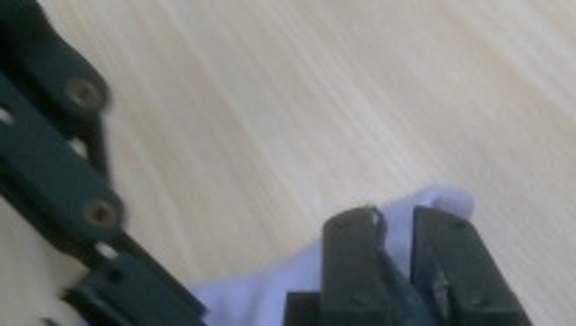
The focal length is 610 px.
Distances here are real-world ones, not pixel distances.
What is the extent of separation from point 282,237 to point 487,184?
0.06m

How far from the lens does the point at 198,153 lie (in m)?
0.19

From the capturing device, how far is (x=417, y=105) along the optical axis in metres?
0.18

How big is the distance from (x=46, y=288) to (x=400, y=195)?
0.328 feet

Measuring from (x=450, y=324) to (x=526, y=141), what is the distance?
0.378 ft

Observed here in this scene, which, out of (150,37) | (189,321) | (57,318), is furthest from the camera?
(150,37)

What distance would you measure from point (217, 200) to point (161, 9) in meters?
0.08

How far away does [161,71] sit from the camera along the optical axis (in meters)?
0.21

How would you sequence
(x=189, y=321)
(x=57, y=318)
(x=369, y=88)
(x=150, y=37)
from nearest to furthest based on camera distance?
(x=189, y=321) < (x=57, y=318) < (x=369, y=88) < (x=150, y=37)

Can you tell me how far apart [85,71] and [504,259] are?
0.11 metres

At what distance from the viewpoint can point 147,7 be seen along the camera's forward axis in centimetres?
22.5

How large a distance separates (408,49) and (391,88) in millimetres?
17

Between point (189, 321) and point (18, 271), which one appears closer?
point (189, 321)

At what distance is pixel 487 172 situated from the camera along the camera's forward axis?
0.17m

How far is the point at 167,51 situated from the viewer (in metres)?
0.21

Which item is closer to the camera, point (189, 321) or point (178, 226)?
point (189, 321)

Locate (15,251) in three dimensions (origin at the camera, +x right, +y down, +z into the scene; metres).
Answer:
(-0.077, 0.025, 0.177)

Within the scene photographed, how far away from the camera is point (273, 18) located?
0.21 meters

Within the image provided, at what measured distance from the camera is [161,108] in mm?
198

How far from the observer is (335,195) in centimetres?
17.1

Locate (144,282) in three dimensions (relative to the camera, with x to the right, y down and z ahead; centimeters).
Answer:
(-2.5, 2.1, 10.9)

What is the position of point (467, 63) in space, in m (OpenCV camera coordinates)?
(0.056, -0.031, 0.189)

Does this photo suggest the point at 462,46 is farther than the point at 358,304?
Yes
